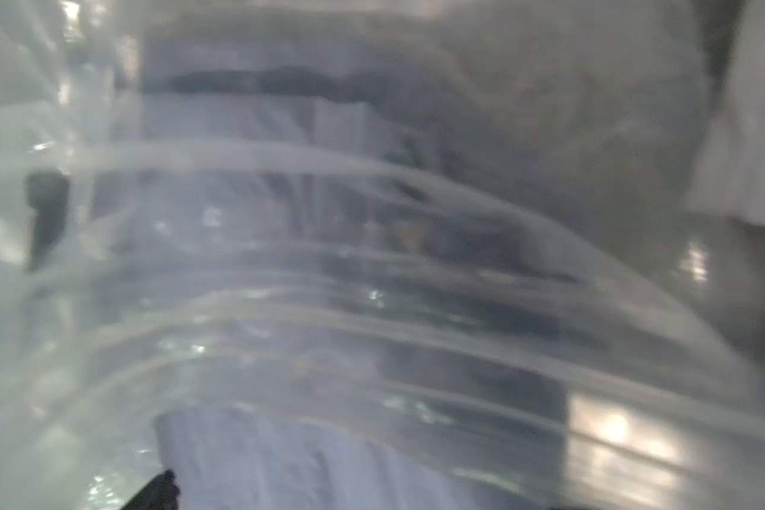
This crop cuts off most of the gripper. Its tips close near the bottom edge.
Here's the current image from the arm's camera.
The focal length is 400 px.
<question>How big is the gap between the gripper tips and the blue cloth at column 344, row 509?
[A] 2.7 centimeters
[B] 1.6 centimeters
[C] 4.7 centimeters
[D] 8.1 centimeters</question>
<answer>[C]</answer>
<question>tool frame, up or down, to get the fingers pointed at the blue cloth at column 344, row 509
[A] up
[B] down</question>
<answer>[B]</answer>
